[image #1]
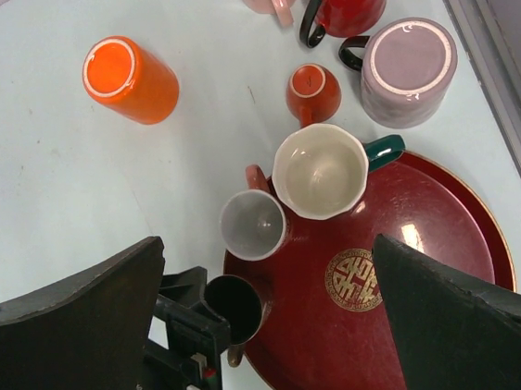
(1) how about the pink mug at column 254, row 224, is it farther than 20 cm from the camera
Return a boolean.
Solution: True
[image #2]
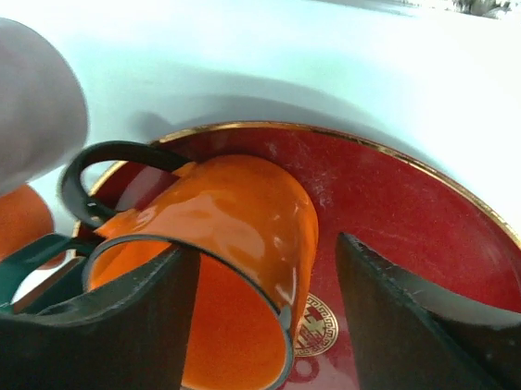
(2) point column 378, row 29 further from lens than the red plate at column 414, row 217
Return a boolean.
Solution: False
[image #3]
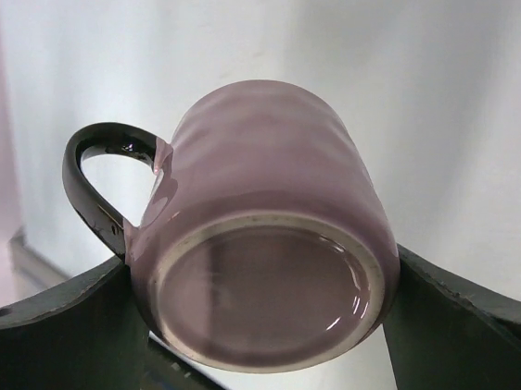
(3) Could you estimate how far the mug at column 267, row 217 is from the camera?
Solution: Around 8.7 cm.
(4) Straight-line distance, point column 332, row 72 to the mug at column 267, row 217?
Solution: Around 26.4 cm.
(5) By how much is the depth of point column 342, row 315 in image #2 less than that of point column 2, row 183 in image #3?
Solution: 51.1 cm.
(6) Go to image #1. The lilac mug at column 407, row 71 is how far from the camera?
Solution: Around 32.6 cm.
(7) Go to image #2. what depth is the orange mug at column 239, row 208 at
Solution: Around 14.3 cm.
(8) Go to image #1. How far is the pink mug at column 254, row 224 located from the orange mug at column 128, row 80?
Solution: Around 21.5 cm.
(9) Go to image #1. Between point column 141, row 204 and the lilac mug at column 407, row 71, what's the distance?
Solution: Around 35.9 cm.
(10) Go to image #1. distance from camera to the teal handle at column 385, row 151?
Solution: Around 31.2 cm.
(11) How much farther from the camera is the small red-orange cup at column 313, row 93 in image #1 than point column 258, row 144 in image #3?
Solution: 27.7 cm.
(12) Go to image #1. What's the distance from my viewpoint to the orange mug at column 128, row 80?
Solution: Around 41.0 cm.
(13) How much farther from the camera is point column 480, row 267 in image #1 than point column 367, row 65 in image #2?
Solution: 20.9 cm.
